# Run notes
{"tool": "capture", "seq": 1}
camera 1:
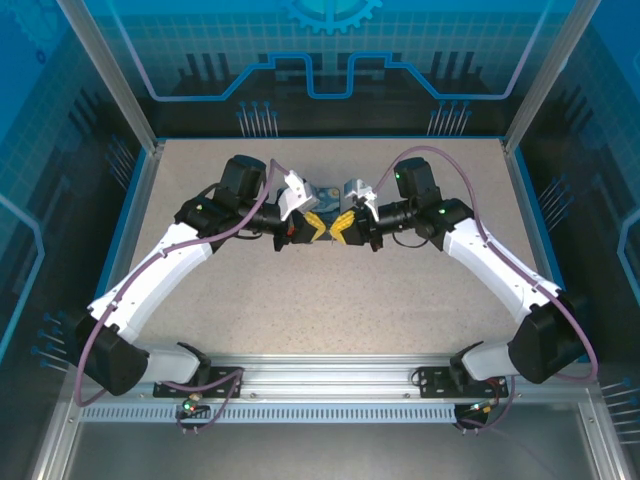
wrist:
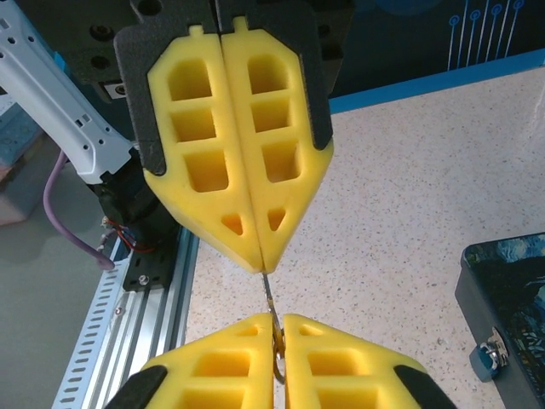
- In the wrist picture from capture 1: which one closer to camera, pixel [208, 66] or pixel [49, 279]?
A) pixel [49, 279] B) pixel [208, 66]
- B
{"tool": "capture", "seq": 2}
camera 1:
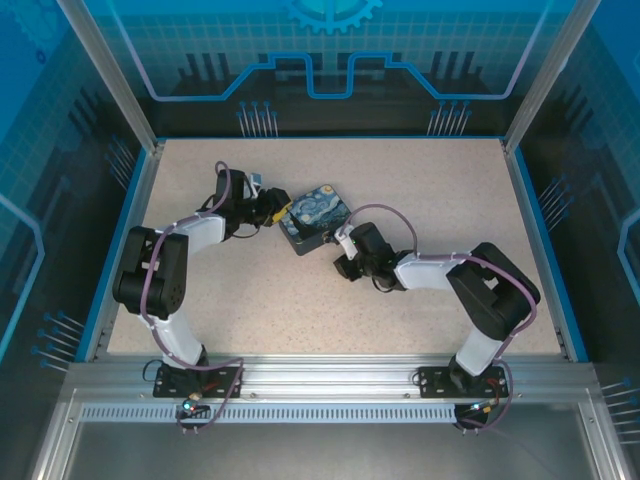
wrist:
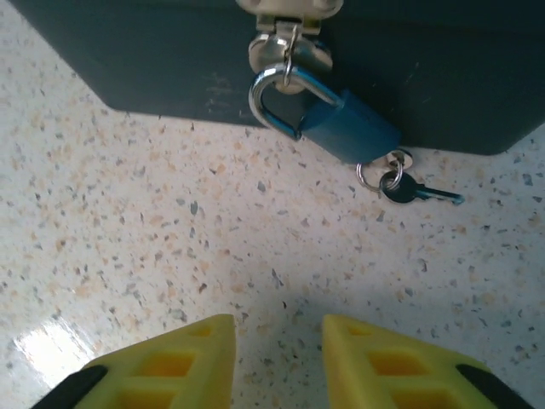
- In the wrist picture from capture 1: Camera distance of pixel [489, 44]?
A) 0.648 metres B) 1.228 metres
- A
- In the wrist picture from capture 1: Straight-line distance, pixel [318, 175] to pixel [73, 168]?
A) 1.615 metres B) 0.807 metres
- B
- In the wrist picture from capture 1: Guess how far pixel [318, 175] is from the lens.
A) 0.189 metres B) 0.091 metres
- B
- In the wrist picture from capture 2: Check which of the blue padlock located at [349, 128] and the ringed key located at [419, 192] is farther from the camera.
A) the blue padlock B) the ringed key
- B
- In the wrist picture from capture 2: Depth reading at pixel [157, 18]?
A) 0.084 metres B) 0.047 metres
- A
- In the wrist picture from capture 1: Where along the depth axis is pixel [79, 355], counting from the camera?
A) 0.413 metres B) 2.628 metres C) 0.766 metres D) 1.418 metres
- A
